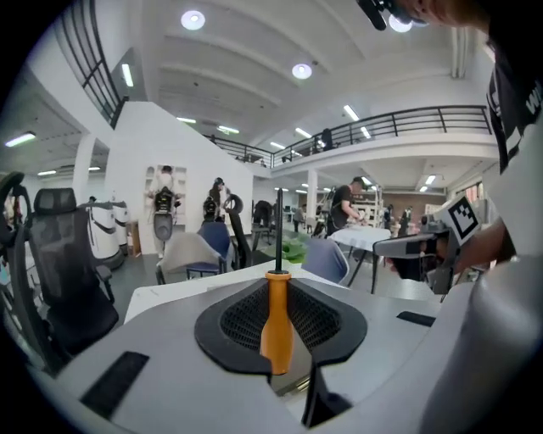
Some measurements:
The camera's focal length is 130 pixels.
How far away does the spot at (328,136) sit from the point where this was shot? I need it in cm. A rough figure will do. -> 378 centimetres.
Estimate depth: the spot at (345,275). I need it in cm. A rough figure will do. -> 78 centimetres.
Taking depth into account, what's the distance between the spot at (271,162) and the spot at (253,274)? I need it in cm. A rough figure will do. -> 605 centimetres.
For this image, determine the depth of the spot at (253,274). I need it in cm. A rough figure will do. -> 55 centimetres.
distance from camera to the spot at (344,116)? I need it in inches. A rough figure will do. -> 174 inches.
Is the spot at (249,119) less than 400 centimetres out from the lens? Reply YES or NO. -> NO.
